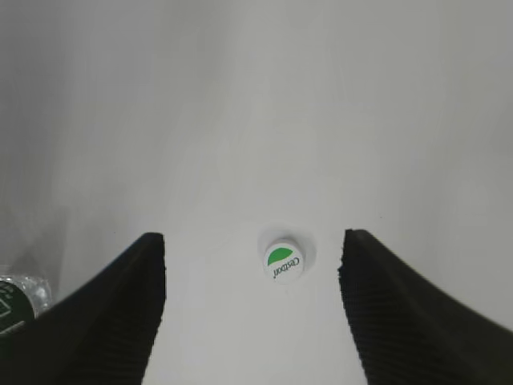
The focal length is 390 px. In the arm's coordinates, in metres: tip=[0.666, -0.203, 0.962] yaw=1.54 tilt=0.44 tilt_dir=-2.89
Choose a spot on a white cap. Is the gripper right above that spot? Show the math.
White cap: pixel (284, 260)
Where the gripper would land: (281, 210)
Offset right in the image ~ 0.002 m
Offset up in the image ~ -0.036 m
Image right, in the arm's axes = (cos(yaw), sin(yaw)) = (cos(1.54), sin(1.54)) = (0.031, 1.000)
Image up, in the arm's axes = (-sin(yaw), cos(yaw)) = (-1.000, 0.031)
Move = offset right * image right + offset up * image up = 0.002 * (0.031, 1.000) + (-0.036) * (-1.000, 0.031) = (0.036, 0.001) m
Goal = tip + move = (0.666, -0.203) + (0.036, 0.001) = (0.702, -0.202) m
Distance to move = sqrt(0.036**2 + 0.001**2) = 0.036 m
Lined up (within 0.02 m)? 0.036 >= 0.02, so no
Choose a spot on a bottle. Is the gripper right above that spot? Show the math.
Bottle: pixel (26, 296)
Where the gripper would land: (281, 210)
Offset right in the image ~ -0.191 m
Offset up in the image ~ -0.062 m
Image right, in the arm's axes = (cos(yaw), sin(yaw)) = (cos(1.54), sin(1.54)) = (0.031, 1.000)
Image up, in the arm's axes = (-sin(yaw), cos(yaw)) = (-1.000, 0.031)
Move = offset right * image right + offset up * image up = -0.191 * (0.031, 1.000) + (-0.062) * (-1.000, 0.031) = (0.056, -0.193) m
Goal = tip + move = (0.666, -0.203) + (0.056, -0.193) = (0.722, -0.396) m
Distance to move = sqrt(0.056**2 + (-0.193)**2) = 0.201 m
Lined up (within 0.02 m)? 0.201 >= 0.02, so no
